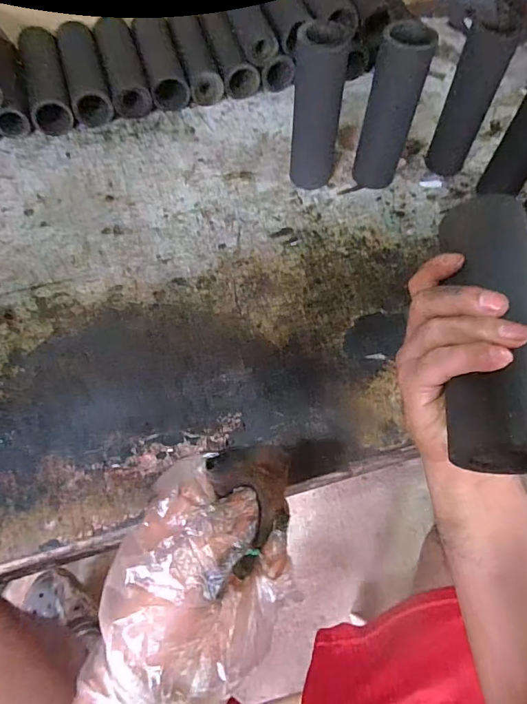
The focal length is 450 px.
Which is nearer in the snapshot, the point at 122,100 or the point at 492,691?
the point at 492,691

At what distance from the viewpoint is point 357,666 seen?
1.492 feet

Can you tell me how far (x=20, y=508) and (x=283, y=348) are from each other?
0.946 feet

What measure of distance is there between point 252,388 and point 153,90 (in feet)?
1.567

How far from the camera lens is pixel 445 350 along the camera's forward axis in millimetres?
262

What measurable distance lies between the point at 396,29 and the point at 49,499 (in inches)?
22.34

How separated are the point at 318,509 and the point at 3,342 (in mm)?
671

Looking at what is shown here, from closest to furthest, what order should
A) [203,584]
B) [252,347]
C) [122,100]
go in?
[203,584]
[252,347]
[122,100]

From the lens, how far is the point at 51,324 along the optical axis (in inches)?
19.49

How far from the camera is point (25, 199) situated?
590 mm

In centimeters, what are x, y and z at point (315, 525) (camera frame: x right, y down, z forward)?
(10.4, 34.7, 90.5)

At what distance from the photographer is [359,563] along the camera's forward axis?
880 mm

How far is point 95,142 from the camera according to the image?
0.641 m

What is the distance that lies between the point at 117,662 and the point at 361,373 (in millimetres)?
327

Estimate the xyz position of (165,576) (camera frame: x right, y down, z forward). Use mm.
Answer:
(-53, 120, 243)

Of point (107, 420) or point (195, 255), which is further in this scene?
point (195, 255)

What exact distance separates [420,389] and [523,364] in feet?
0.192

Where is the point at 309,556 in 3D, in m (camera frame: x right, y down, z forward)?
(0.089, 0.399, 0.883)

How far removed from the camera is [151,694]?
23.1 cm

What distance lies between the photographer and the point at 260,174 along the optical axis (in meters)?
0.618

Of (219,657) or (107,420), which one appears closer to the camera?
(219,657)

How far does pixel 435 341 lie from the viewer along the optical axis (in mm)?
272

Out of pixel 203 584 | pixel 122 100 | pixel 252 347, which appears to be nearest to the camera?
pixel 203 584
